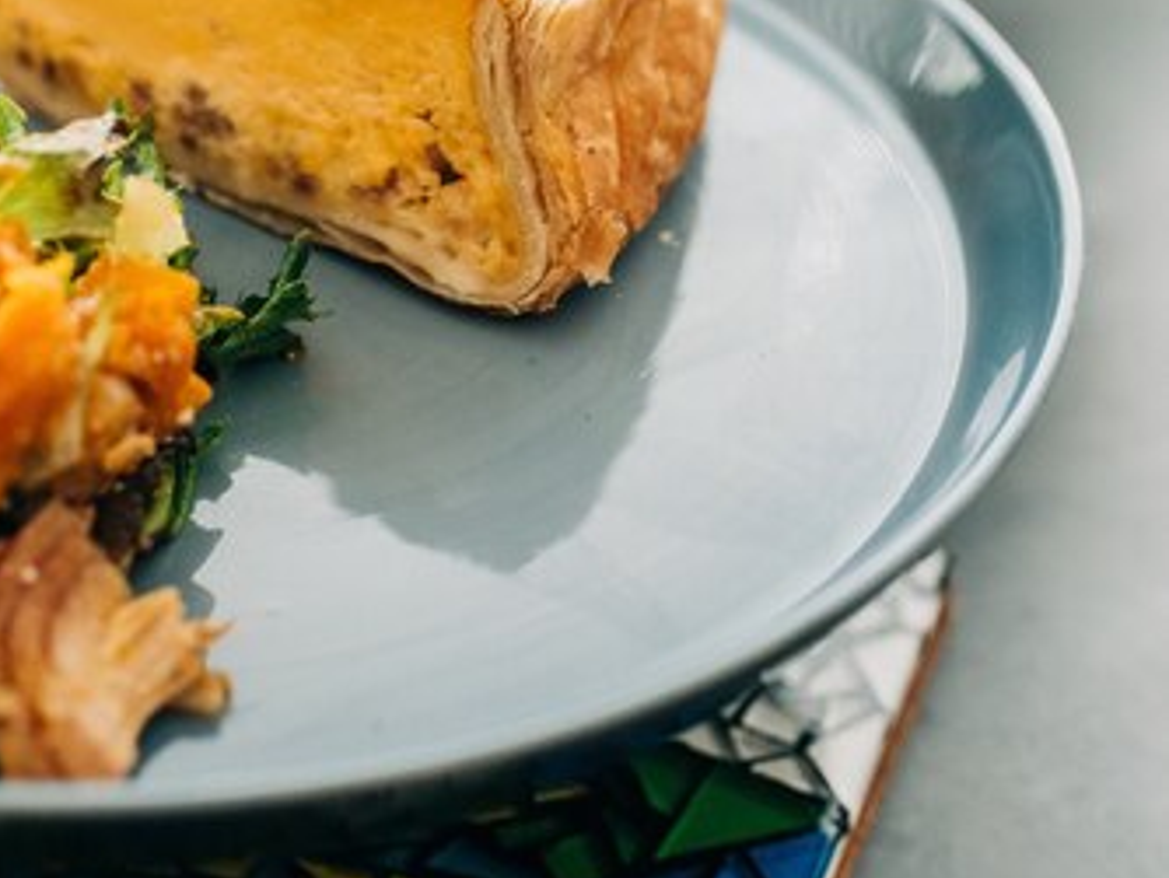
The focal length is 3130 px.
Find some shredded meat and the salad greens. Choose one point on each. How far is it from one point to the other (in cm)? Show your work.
Shredded meat: at (68, 652), depth ≈ 36.8 cm
Salad greens: at (260, 316), depth ≈ 43.1 cm
Difference in the image plane ≈ 3.9 cm
Depth difference = 43.1 - 36.8 = 6.3 cm
Straight-line distance = √(difference in the image plane² + depth difference²) = √(3.9² + 6.3²) = 7.4 cm
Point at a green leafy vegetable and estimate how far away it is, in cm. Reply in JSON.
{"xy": [68, 183], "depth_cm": 40.9}
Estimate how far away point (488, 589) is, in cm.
39.7
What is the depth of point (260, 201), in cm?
47.4
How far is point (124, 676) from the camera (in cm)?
37.1
